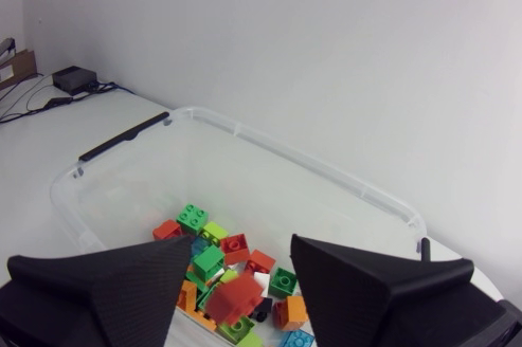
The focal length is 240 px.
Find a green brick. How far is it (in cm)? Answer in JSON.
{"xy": [192, 218], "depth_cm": 29.8}
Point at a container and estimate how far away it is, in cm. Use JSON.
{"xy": [201, 160], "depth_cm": 28.2}
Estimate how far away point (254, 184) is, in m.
0.259
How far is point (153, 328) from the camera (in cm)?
7.1
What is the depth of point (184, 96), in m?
0.603
